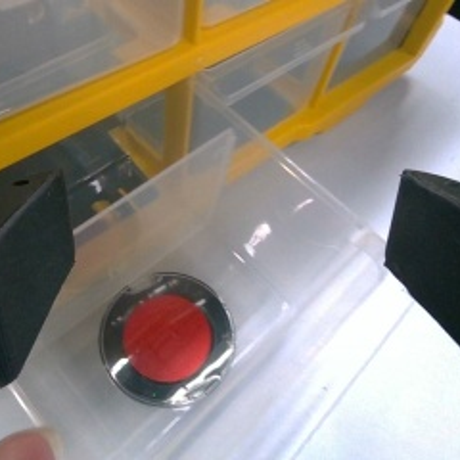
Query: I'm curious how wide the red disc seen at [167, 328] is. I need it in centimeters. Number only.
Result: 4.2
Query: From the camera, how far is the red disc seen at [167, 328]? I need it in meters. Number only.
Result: 0.198
